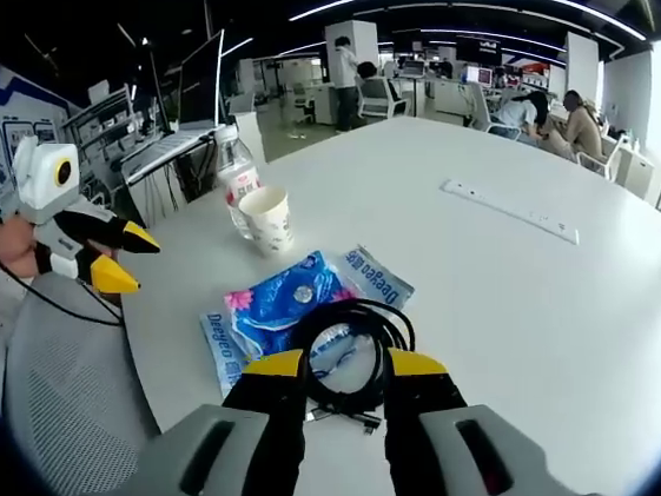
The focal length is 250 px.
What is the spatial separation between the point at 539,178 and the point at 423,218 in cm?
41.0

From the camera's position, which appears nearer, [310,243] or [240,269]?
[240,269]

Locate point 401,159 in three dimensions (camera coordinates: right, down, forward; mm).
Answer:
(174, -218, 570)

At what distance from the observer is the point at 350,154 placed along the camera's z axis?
0.625 meters

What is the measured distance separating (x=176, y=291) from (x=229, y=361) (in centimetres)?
16.9

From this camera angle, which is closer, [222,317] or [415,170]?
[222,317]

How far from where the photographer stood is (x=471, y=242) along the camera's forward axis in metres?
0.315

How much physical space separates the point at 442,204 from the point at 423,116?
182.59 inches

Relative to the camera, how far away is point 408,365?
0.093 meters

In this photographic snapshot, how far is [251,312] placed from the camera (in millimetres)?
247

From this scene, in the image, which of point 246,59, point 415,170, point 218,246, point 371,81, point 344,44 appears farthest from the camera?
point 246,59

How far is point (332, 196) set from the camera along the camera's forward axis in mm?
457

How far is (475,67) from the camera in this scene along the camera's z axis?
83.82 inches

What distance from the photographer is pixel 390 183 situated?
47.5 cm

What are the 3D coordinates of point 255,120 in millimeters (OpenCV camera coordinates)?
(-645, -1068, 1836)

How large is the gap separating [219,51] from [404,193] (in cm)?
51.3

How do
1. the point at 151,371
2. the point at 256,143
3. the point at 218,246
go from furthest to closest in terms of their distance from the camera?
the point at 256,143
the point at 218,246
the point at 151,371

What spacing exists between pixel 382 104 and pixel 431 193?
2.576 m

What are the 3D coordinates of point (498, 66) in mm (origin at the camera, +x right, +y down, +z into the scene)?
(2060, -2220, 1895)

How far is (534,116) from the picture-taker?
4.685 feet

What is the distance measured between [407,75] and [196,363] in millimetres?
3768

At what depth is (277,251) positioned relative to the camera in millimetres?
336

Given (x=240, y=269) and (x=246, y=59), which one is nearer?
(x=240, y=269)
